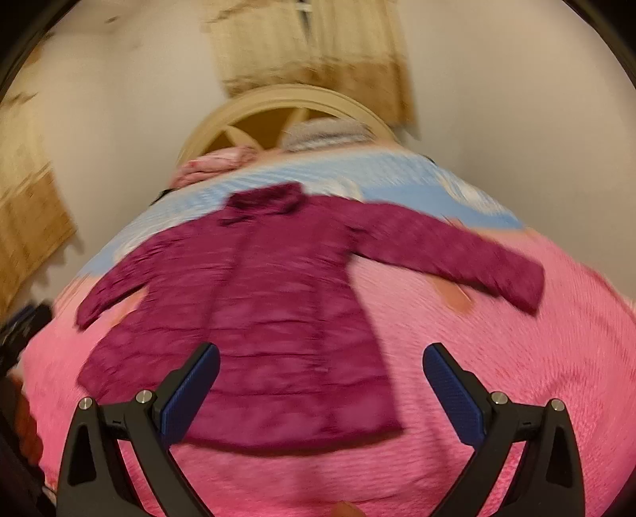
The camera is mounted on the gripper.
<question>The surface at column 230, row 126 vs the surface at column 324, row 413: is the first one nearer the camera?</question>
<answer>No.</answer>
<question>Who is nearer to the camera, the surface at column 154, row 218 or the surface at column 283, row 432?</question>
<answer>The surface at column 283, row 432.</answer>
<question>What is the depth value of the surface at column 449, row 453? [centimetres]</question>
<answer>15.2 cm.</answer>
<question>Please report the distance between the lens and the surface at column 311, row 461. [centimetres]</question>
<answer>17.2 cm.</answer>
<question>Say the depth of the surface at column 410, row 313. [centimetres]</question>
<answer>29.9 cm.</answer>
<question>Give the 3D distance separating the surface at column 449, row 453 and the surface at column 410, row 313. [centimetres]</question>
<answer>18.4 cm.</answer>
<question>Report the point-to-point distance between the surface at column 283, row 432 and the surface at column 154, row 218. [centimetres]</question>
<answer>110.6 cm.</answer>
